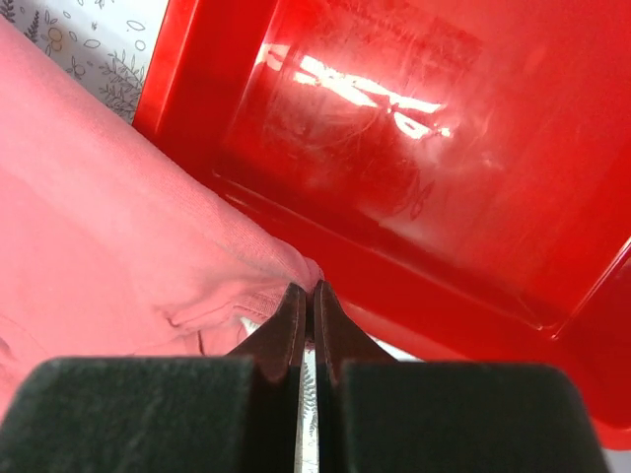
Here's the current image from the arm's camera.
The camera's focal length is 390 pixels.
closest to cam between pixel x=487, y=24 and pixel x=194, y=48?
pixel x=194, y=48
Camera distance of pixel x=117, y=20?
9.2 inches
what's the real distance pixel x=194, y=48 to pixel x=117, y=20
4.2 inches
